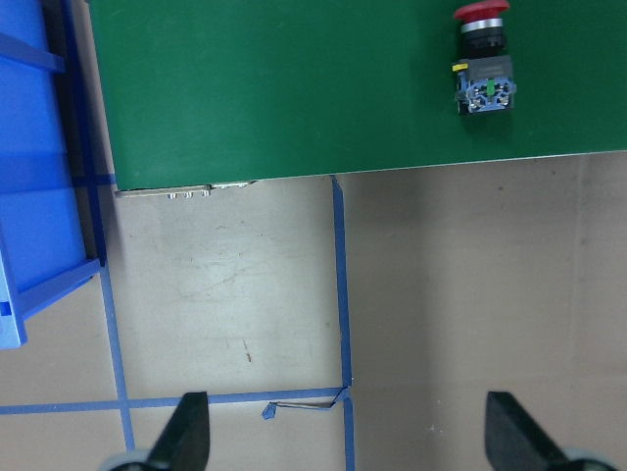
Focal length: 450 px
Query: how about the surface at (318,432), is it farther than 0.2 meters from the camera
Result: Yes.
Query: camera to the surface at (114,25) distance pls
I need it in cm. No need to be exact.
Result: 35 centimeters.
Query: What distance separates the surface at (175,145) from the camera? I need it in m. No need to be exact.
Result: 0.36 meters.
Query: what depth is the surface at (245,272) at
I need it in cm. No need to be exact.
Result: 46 centimeters.
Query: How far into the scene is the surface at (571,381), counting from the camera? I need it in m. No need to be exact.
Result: 0.48 meters.
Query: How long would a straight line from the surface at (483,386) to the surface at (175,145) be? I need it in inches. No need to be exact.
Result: 15 inches.
